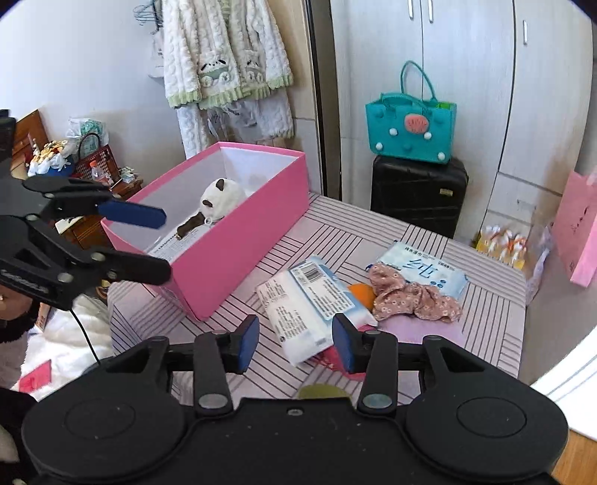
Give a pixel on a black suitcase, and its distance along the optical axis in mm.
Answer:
(418, 194), 901 mm

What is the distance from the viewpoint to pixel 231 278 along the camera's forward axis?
1.210ft

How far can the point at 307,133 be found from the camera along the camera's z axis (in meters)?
1.346

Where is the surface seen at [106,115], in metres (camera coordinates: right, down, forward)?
(-1.007, -0.772, 1.079)

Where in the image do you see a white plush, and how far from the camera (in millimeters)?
(222, 202), 453 millimeters

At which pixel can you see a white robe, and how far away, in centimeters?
(224, 56), 84.8 centimeters

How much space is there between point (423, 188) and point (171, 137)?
143.2 centimetres

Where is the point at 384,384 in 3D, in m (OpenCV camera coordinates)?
(0.024, 0.033, 0.066)

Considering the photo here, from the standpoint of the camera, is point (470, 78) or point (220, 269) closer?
point (220, 269)

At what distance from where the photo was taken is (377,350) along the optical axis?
8.8 centimetres

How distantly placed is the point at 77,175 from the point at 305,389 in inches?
54.82

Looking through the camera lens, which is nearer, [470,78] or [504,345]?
[504,345]

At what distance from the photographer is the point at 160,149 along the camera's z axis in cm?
144.5

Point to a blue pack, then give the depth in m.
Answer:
(422, 265), 0.359 m

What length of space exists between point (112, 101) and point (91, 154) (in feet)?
1.088

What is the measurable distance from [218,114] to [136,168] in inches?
22.96

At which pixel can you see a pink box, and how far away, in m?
(239, 254), 0.367 m

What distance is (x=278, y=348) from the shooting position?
1.028ft

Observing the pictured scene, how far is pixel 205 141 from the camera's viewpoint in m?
1.063

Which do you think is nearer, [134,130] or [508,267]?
[508,267]

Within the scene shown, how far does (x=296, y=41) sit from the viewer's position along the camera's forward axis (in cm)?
99.1

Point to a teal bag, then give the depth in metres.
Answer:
(410, 131), 0.787 metres

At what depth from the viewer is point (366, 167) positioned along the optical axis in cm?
118.8
